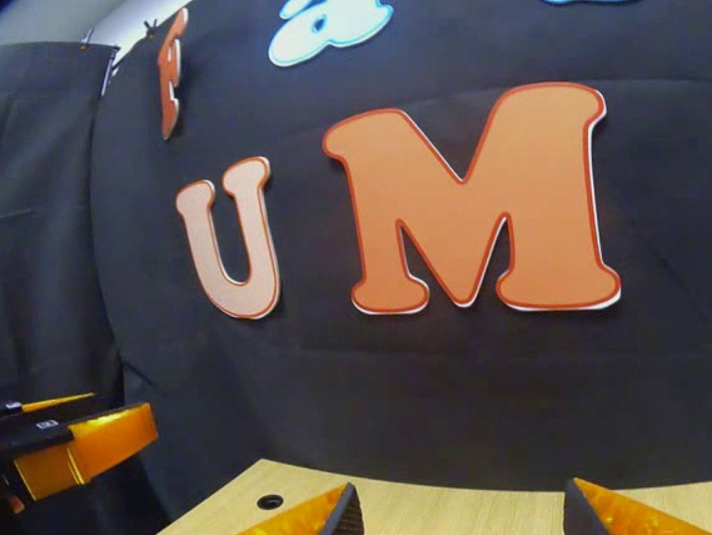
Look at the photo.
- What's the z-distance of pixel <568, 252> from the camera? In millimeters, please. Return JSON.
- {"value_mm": 433}
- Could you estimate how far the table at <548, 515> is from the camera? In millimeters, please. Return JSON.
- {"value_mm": 455}
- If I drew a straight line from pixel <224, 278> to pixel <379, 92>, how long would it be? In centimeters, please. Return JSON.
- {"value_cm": 47.1}
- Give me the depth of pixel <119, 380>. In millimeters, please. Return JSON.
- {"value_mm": 923}
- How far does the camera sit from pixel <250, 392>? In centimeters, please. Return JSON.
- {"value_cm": 77.7}
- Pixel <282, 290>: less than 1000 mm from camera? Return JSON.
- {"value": true}
